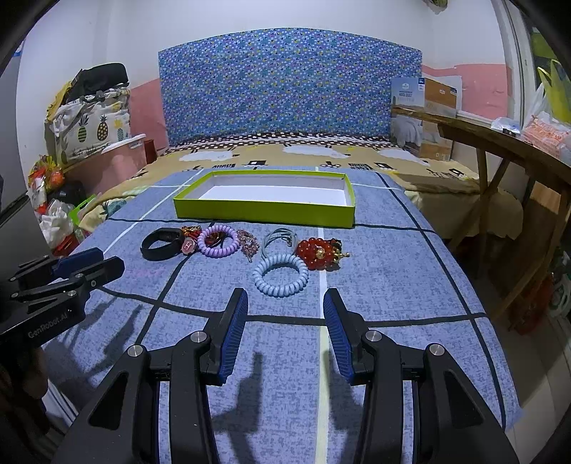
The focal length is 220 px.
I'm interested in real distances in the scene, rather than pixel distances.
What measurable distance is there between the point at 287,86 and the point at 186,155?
0.812 meters

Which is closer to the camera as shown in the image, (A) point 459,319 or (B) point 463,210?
(A) point 459,319

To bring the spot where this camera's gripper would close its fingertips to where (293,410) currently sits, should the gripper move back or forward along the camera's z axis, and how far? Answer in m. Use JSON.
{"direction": "back", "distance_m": 0.019}

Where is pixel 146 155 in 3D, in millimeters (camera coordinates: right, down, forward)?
(-920, -566, 1183)

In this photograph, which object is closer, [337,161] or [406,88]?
[337,161]

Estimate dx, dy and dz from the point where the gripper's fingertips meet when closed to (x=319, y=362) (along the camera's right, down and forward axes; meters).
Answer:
(0.025, 0.053, 0.012)

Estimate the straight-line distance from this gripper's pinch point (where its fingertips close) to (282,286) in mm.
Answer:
72

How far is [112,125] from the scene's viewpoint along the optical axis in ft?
2.510

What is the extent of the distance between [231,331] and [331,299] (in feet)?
0.168

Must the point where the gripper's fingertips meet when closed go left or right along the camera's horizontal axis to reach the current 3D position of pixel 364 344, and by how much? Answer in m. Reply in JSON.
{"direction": "right", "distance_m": 0.029}

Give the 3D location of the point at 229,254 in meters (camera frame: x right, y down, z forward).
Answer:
(-0.064, 0.018, 0.252)

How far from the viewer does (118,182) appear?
89.4cm

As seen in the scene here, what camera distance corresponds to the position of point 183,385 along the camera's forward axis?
5.1cm

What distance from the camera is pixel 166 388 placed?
4.41 inches

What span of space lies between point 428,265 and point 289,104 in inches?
56.44

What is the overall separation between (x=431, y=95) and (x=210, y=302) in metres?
1.427

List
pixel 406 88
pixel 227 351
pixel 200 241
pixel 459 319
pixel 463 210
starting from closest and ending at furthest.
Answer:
pixel 227 351 < pixel 459 319 < pixel 200 241 < pixel 463 210 < pixel 406 88

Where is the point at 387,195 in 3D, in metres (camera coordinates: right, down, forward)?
(0.202, -0.087, 0.391)

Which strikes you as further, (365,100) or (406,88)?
(365,100)

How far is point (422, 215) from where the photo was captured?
32.6 cm

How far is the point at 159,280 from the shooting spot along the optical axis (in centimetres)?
20.7

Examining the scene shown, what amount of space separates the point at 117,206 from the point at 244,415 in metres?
0.799

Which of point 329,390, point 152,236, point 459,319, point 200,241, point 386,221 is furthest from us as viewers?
point 386,221

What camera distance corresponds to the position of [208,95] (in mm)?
1231

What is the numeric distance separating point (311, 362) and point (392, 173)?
80.4 centimetres

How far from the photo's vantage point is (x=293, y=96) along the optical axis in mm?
1257

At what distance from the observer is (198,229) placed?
28.9cm
